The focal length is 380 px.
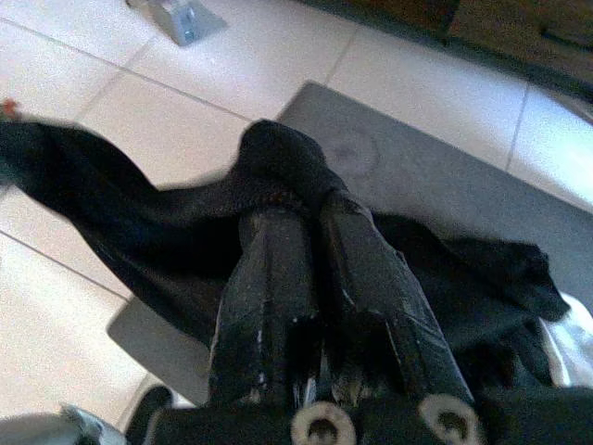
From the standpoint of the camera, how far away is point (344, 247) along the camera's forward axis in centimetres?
6.8

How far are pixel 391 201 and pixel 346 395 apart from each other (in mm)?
453

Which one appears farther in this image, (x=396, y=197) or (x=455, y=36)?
(x=455, y=36)

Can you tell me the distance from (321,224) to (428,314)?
27 millimetres

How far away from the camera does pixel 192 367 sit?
0.42 m

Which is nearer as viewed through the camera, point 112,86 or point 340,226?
point 340,226

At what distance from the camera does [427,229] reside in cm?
44.8

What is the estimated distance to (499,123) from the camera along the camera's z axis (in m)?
1.02

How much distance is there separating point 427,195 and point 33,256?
88.4 cm

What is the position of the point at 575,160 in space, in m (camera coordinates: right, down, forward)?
(0.743, -0.156, 0.972)

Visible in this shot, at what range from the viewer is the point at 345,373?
0.07m

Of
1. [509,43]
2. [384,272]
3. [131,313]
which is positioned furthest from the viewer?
[509,43]

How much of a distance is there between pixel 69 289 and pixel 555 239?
3.059ft

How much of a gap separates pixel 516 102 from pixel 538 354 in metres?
0.93

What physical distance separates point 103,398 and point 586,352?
2.608ft

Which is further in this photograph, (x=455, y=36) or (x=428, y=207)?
(x=455, y=36)

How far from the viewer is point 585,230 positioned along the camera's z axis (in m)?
0.50

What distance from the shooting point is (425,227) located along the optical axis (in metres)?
0.45

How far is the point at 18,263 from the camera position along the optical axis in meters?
0.87

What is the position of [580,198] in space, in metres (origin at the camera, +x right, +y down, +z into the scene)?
(0.720, -0.053, 0.926)

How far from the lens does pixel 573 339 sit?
14.94 inches

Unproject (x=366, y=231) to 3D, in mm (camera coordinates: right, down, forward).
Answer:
(14, 2, 72)

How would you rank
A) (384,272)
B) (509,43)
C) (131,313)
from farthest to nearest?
(509,43), (131,313), (384,272)
